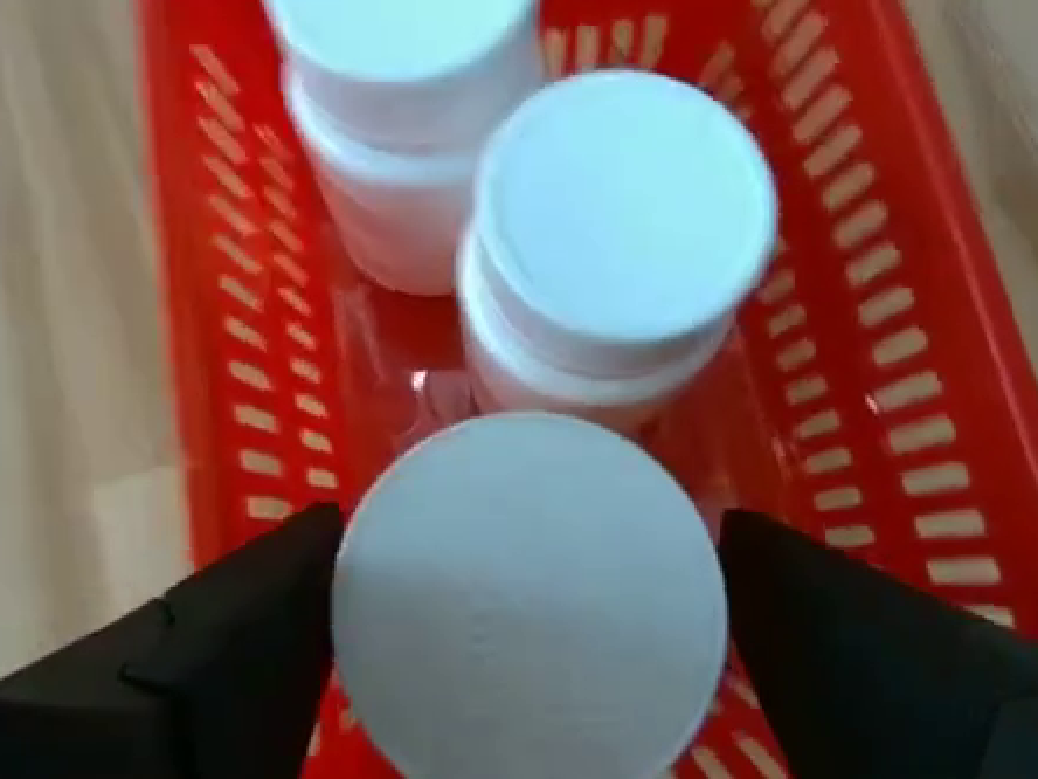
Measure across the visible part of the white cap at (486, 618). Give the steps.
Real size ≈ 4.2 cm
Endpoints: (333, 618), (725, 618)
Size in the image = 725 - 333 = 392 px
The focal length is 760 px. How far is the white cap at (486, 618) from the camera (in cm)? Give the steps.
Depth = focal length * real size / size in the image = 760 * 4.2 / 392 = 8.1 cm
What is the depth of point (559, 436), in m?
0.08
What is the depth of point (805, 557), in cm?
8.8
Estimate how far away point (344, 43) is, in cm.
9.6
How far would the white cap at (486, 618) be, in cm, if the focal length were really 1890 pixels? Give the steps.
Depth = focal length * real size / size in the image = 1890 * 4.2 / 392 = 20.2 cm
